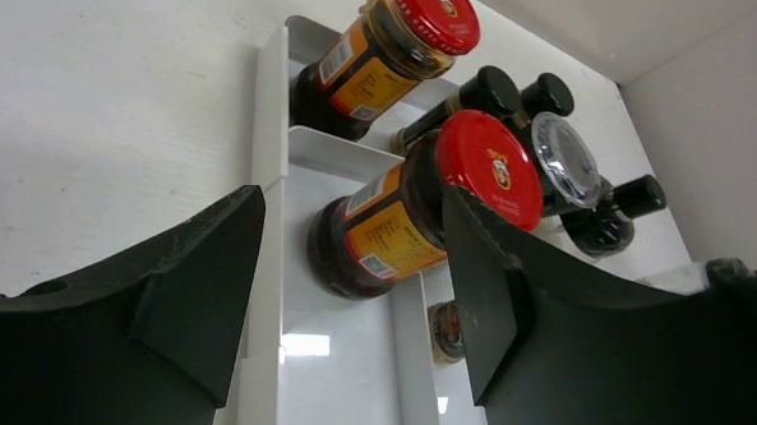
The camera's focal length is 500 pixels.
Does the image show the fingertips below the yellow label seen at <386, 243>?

no

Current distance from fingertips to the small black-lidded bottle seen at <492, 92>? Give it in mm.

215 millimeters

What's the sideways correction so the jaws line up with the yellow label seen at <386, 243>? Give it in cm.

right 1.5 centimeters

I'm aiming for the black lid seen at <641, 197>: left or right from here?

right

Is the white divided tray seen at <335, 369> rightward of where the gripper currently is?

no

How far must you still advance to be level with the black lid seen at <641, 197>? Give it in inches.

3.7 inches

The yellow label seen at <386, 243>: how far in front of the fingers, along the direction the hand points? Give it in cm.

4.2 centimeters

